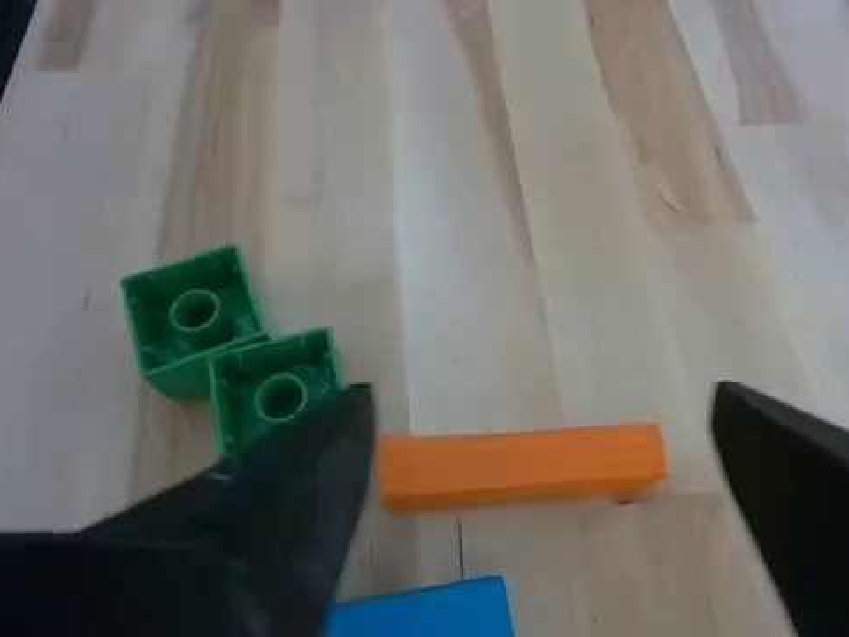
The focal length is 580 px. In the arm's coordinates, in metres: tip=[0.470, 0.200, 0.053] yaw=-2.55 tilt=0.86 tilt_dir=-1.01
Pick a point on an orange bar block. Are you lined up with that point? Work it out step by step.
Orange bar block: at (480, 469)
Spot straight below the gripper: (538, 466)
Error right in the picture ≈ -0.015 m
Error up in the picture ≈ -0.001 m
Picture right, in the arm's axes = (cos(yaw), sin(yaw)) = (cos(-2.55), sin(-2.55)) = (-0.830, -0.558)
Picture up, in the arm's axes = (-sin(yaw), cos(yaw)) = (0.558, -0.830)
Move = error right × picture right + error up × picture up = -0.015 × (-0.830, -0.558) + (-0.001) × (0.558, -0.830) = (0.012, 0.009) m
Target = tip + move = (0.470, 0.200) + (0.012, 0.009) = (0.482, 0.209) m
Length of the move = √(0.012² + 0.009²) = 0.015 m
Lined up (within 0.02 m)? 0.015 < 0.02, so yes
